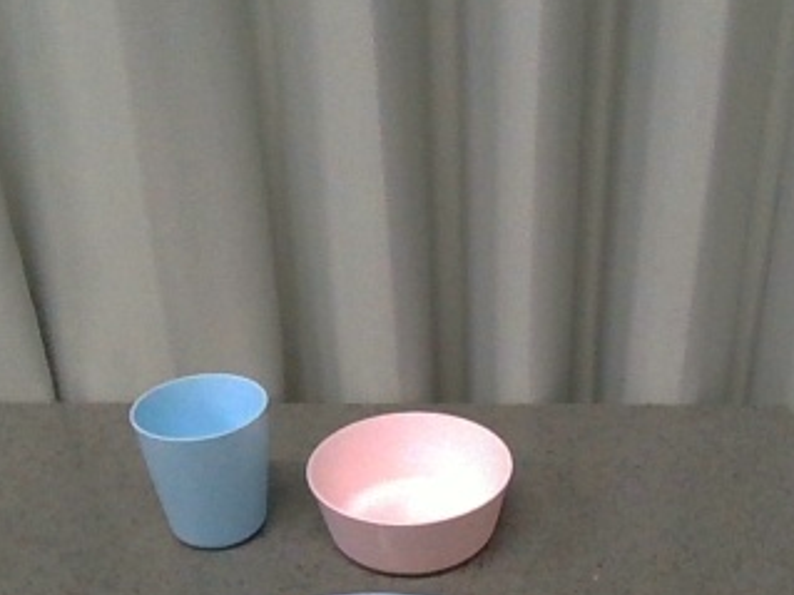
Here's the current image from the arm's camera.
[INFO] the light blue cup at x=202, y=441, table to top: 3 inches
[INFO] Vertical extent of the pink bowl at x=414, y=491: 2 inches
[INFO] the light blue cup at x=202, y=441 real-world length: 4 inches
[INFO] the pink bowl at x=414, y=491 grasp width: 4 inches
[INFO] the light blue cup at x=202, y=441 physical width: 3 inches
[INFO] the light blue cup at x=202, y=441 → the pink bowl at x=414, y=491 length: 6 inches
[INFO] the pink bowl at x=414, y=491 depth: 25 inches
